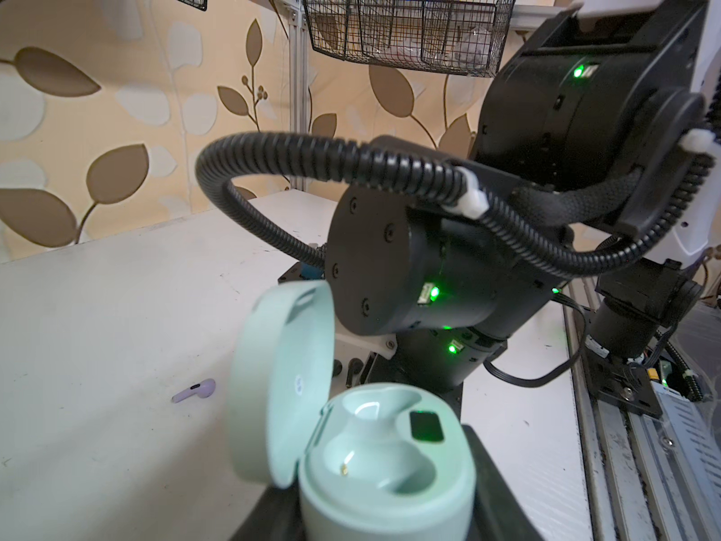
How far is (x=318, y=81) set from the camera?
804 mm

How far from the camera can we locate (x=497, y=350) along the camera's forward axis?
6.93 inches

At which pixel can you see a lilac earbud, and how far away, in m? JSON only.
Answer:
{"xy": [195, 390], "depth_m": 0.287}

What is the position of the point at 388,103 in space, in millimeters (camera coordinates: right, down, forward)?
(71, -382, 732)

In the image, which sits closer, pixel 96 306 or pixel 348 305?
pixel 348 305

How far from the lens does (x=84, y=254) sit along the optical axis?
0.482 meters

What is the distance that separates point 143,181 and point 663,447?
0.816 meters

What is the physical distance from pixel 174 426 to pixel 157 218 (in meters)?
0.481

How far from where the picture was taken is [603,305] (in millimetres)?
358

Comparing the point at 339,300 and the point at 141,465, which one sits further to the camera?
the point at 141,465

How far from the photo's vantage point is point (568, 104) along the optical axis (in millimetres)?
116

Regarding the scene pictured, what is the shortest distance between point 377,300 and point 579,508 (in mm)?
265

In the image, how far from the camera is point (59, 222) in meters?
0.504

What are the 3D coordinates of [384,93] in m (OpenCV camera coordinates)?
(0.062, -0.400, 0.727)

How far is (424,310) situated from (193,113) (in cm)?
69.2

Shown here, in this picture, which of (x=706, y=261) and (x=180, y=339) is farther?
(x=706, y=261)

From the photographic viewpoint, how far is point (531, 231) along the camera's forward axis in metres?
0.097

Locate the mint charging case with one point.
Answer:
(377,492)

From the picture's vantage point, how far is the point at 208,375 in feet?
1.015
